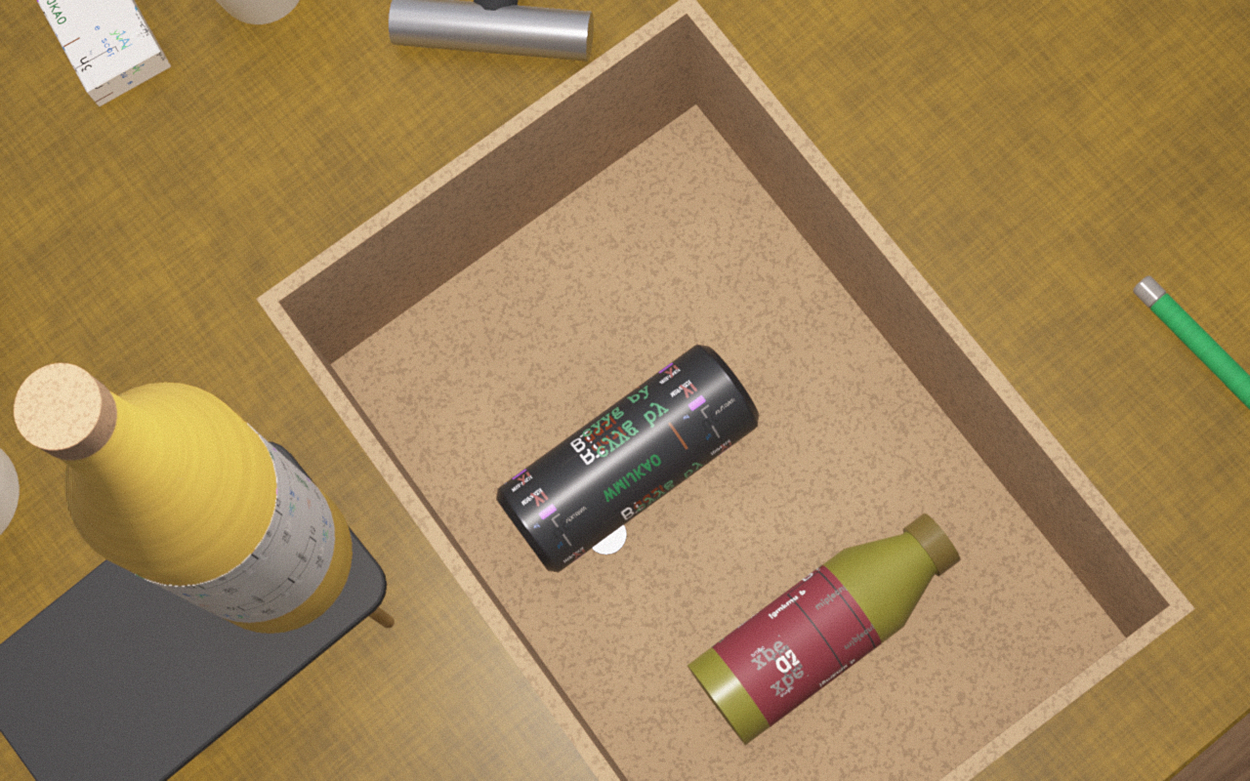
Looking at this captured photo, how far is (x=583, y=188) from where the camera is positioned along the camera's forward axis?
1.089 m

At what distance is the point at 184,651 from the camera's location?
3.134 ft

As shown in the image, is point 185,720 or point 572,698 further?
point 572,698

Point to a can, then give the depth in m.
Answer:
(628,457), 0.997 m

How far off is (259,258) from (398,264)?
11.6 centimetres

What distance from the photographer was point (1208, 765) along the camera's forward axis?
1596mm

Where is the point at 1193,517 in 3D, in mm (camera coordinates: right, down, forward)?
(291, 65, 1024)

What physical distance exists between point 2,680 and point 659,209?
415 mm

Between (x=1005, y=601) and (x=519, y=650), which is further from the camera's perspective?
(x=1005, y=601)

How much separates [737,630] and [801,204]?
0.221 meters

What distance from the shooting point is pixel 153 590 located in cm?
96.4

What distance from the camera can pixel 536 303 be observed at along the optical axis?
3.527ft

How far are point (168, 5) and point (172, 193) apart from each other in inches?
4.49

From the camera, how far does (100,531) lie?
0.761 metres

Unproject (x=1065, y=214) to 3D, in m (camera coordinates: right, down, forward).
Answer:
(0.236, -0.094, 1.069)

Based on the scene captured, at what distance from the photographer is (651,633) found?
1027 millimetres

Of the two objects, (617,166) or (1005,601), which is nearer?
(1005,601)

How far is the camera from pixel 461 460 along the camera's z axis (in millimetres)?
1057
